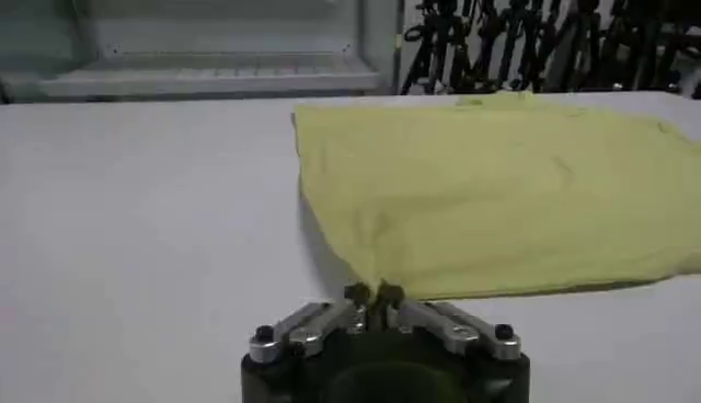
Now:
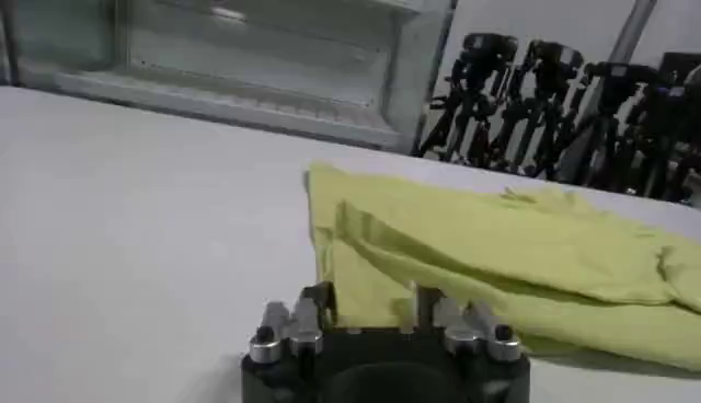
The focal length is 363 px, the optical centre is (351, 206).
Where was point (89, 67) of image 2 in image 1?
[65, 68]
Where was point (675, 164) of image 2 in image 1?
[662, 49]
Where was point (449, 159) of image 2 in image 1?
[433, 89]
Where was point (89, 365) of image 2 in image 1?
[154, 299]
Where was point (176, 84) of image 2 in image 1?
[154, 68]
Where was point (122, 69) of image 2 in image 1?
[97, 64]
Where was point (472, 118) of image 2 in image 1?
[449, 43]
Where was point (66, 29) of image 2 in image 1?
[32, 33]
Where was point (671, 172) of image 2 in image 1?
[659, 58]
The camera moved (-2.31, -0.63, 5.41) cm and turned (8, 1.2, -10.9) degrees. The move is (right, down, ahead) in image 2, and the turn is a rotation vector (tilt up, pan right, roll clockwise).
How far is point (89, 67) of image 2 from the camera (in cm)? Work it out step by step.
Match in image 1: (65, 68)
Lens distortion: small
Corrected for the turn = (65, 68) rotated by (-8, -1.2, 10.9) degrees = (93, 72)
Shift in y = 72 - 67 = 5 px, too small to triangulate
Estimated depth ≈ 103.4 cm
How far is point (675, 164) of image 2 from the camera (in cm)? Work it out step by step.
Match in image 1: (662, 49)
Lens distortion: small
Corrected for the turn = (662, 49) rotated by (-8, -1.2, 10.9) degrees = (656, 164)
Shift in x = 656 - 675 = -19 px
Pixels from centre = 656 - 351 = 305 px
Depth = (focal length * move right - pixels from centre * move ahead) / shift = (363 * (-2.31) - 305 * 5.41) / (-19) = (-838.53 - 1650.05) / (-19) = -2488.58 / (-19) = 131.0 cm
